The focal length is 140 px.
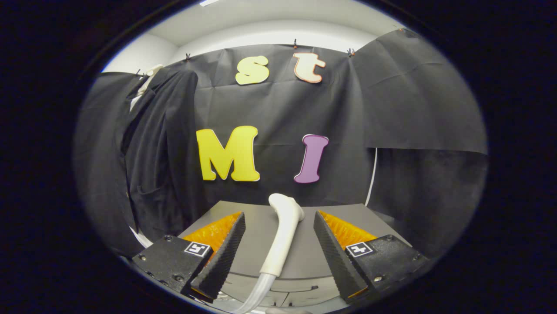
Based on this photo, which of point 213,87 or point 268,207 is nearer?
point 268,207

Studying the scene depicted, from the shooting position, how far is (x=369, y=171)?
2.199ft

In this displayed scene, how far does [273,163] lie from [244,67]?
26.55 inches

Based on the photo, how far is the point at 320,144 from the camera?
72.6 cm

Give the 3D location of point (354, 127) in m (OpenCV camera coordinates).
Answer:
(0.395, -0.199, 0.681)

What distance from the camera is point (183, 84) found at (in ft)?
0.80

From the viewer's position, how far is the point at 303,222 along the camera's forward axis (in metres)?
0.34

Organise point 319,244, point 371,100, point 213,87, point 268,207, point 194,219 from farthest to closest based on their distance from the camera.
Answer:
point 213,87, point 371,100, point 268,207, point 194,219, point 319,244

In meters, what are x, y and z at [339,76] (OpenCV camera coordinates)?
(0.343, -0.566, 0.654)

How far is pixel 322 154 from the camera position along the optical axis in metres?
0.75

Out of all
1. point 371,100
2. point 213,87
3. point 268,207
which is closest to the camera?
point 268,207

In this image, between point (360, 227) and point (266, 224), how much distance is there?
9.74 inches

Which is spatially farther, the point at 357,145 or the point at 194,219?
the point at 357,145

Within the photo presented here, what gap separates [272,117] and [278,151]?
0.20m

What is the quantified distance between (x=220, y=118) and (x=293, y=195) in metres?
0.62

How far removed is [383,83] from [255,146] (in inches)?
29.35

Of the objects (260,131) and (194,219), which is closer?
(194,219)

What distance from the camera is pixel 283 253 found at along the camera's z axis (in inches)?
6.85

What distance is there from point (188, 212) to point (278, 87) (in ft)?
2.46

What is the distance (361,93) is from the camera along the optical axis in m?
0.62

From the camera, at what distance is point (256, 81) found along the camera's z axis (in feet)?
2.15

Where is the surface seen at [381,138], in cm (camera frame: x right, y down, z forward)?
(46.8, -11.2, 53.4)

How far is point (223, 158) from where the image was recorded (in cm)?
66.6
